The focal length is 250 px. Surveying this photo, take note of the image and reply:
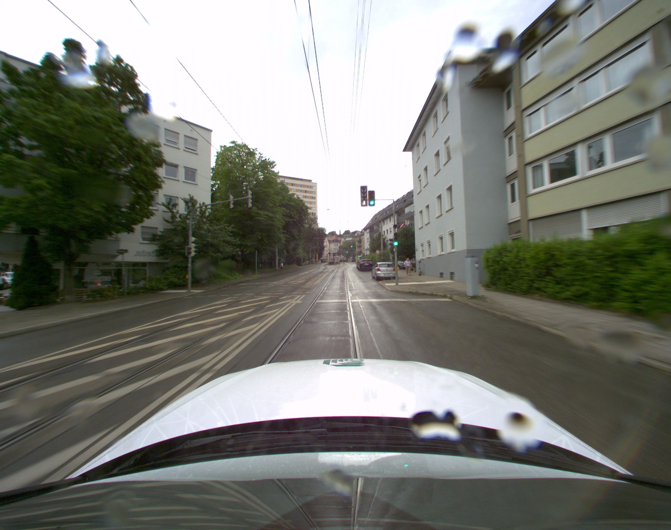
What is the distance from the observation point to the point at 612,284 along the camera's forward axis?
6.72 m

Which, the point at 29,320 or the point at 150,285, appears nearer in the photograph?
the point at 29,320

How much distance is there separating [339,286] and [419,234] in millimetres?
11239

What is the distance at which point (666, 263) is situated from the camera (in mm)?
5728

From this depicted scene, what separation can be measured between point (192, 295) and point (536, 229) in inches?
761

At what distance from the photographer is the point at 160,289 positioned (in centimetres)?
1677

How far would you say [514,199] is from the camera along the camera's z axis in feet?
48.2

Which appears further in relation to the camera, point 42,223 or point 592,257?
point 42,223

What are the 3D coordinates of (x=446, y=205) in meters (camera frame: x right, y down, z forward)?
(7.44, -4.01, 17.53)

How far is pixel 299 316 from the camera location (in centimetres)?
777

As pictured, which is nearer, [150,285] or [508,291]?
[508,291]

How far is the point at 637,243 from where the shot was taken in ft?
22.1

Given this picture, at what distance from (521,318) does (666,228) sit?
14.8 feet

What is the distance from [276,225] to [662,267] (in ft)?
105

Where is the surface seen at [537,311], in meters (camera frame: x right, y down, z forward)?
(5.59, 1.36, 7.13)

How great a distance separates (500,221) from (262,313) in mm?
14266

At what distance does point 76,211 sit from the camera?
12948 millimetres

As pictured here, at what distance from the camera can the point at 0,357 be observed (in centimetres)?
510

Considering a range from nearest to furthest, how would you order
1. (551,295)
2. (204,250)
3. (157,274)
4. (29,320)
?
(551,295)
(29,320)
(157,274)
(204,250)

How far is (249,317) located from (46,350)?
4.33m

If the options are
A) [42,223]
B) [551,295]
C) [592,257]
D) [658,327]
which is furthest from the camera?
[42,223]

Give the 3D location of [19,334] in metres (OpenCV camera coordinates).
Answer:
(-8.95, 1.96, 7.00)

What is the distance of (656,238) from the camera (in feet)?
21.5
